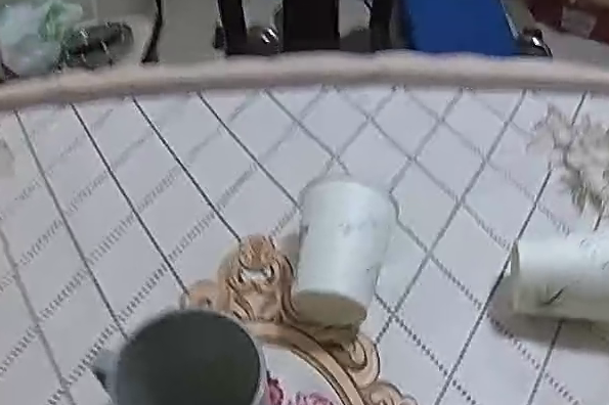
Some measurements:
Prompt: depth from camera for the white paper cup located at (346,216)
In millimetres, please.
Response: 423

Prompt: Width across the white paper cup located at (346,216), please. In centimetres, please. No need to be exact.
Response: 6

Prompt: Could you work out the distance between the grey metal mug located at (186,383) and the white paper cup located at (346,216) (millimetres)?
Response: 154

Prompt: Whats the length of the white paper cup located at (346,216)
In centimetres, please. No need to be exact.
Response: 10

